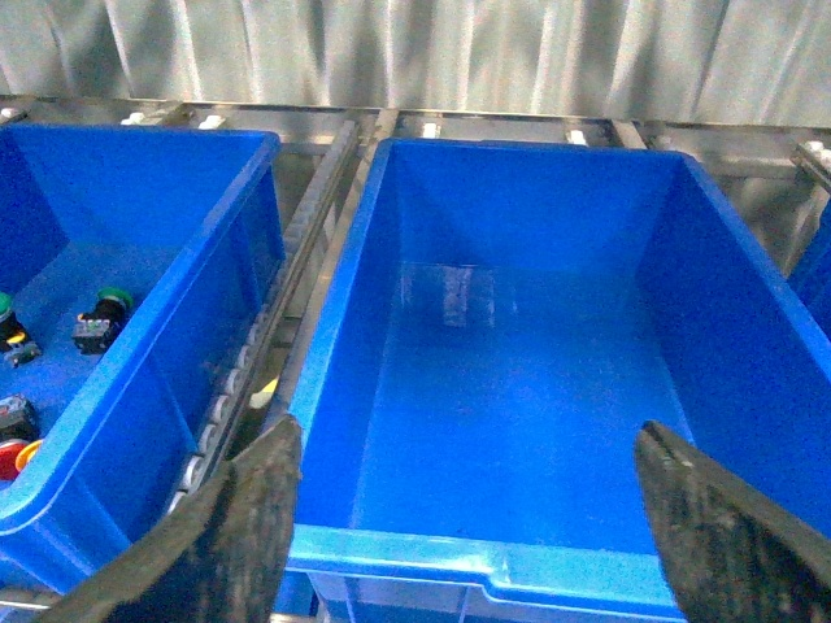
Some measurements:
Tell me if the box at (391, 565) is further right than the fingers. No
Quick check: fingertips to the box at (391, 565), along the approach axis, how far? 0.069 m
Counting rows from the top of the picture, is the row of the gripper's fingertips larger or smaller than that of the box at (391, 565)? Smaller
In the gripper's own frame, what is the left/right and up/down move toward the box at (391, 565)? 0.019 m left and 0.143 m down
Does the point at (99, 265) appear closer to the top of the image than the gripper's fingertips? Yes
